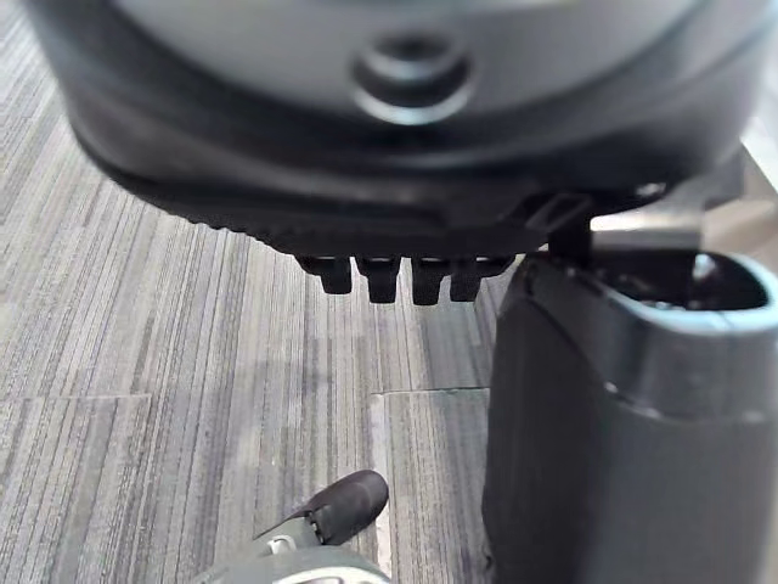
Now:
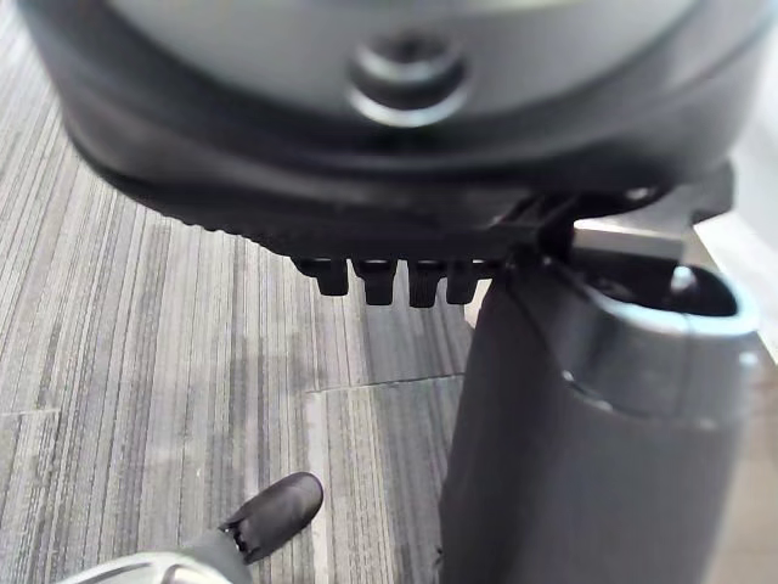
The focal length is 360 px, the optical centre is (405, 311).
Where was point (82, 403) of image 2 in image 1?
[171, 390]
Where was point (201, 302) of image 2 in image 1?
[277, 303]
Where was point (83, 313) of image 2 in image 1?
[174, 309]
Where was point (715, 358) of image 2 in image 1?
moved
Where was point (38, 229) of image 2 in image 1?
[134, 231]
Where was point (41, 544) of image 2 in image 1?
[131, 520]
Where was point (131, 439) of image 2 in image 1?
[214, 426]
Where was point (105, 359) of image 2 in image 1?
[192, 351]
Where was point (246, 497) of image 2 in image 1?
[316, 488]
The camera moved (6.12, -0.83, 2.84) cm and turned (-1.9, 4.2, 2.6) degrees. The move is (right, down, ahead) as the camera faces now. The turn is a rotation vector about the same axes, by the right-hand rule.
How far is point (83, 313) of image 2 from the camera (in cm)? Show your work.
In image 1: (174, 309)
Lens distortion: small
Without the rotation = (174, 309) rotated by (1.9, -4.2, -2.6) degrees = (135, 308)
Shift in x = 135 - 83 = 52 px
Pixels from centre = 135 - 405 = -270 px
Depth = (focal length * move right - pixels from centre * move ahead) / shift = (360 * 6.12 - (-270) * 2.84) / 52 = (2203.2 - (-766.8)) / 52 = 2970 / 52 = 57.1 cm
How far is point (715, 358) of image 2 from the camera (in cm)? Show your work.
In image 1: it moved, so can't triangulate
Depth by eye ≈ 4.4 cm
